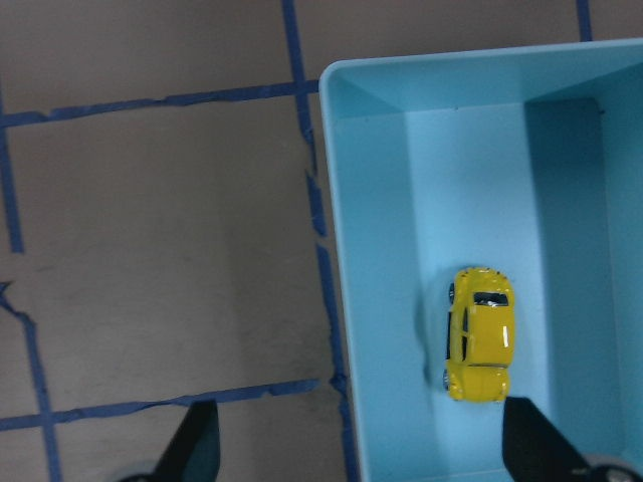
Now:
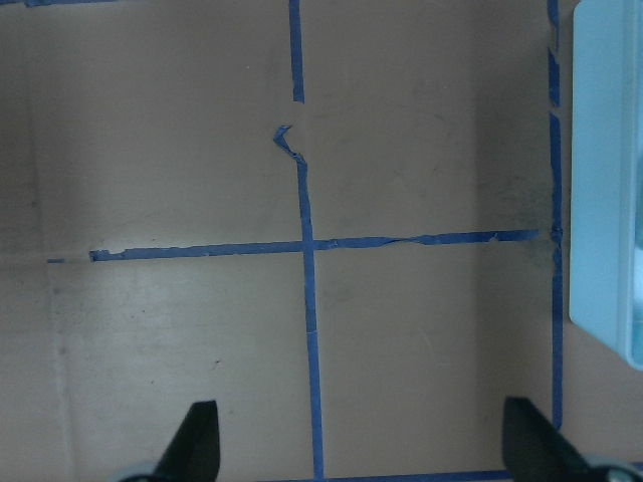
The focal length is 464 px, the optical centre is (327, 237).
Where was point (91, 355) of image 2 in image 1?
out of view
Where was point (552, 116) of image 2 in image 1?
[319, 248]
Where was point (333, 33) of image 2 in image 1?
[51, 173]
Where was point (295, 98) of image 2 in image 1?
[13, 250]
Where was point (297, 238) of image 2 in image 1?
[33, 411]
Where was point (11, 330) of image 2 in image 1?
out of view
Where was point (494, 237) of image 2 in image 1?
[267, 391]
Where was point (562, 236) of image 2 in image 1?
[346, 383]
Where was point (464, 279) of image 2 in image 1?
[237, 443]
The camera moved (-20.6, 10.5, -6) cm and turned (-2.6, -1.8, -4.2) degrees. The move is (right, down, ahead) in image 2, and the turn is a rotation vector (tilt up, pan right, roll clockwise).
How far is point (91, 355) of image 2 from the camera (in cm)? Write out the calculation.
Match in image 1: out of view, so can't triangulate
Estimated depth ≈ 45.4 cm
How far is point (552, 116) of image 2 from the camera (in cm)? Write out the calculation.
Match in image 1: (319, 248)
Lens distortion: small
Corrected for the turn = (319, 248) rotated by (2.6, 1.8, 4.2) degrees = (334, 227)
Parallax in x = 334 - 552 = -218 px
Pixels from centre = 334 - 327 = 7 px
Depth = (focal length × move right - pixels from centre × move ahead) / parallax = (464 × (-20.6) - 7 × (-6)) / (-218) = (-9558.4 - (-42)) / (-218) = -9516.4 / (-218) = 43.7 cm
